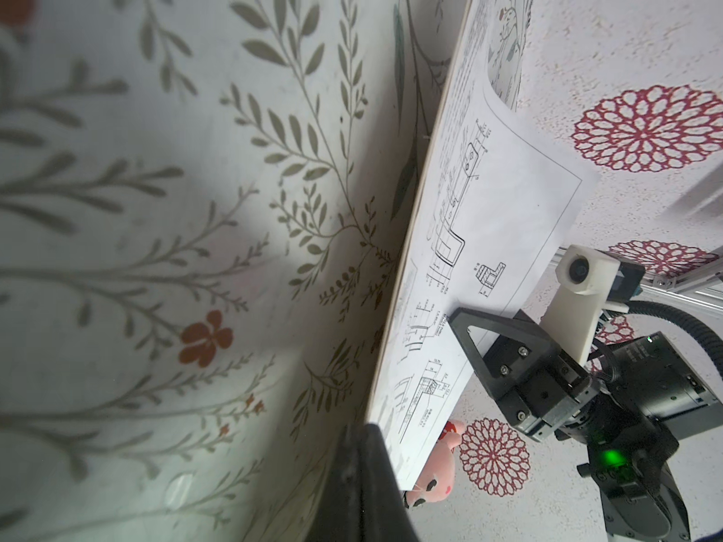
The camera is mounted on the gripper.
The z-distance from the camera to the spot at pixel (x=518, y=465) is 0.77m.
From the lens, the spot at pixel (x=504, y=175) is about 0.20m away.
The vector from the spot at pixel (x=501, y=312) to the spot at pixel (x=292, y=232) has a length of 0.21m.
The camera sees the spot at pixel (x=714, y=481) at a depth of 0.63m.
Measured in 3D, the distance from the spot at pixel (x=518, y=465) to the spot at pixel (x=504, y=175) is 0.84m.
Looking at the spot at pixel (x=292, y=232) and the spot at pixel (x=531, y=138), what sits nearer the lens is the spot at pixel (x=292, y=232).
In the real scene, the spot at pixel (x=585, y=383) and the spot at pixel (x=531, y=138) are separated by 0.17m, point to point.
